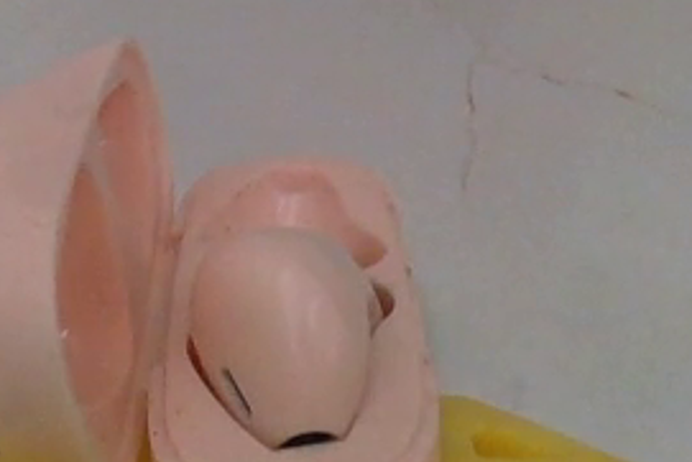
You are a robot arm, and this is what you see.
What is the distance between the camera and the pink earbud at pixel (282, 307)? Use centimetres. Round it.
~7 cm

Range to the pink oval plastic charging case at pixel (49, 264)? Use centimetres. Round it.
~6 cm

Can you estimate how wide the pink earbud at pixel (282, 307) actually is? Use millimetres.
~12 mm

